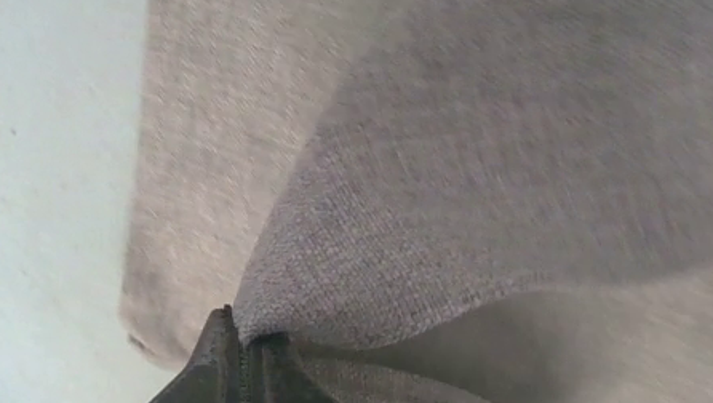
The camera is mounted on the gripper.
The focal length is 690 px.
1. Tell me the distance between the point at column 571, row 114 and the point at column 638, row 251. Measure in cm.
4 cm
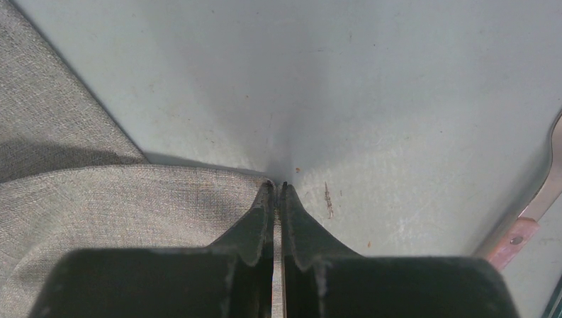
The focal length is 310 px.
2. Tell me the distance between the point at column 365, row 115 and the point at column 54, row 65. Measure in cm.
13 cm
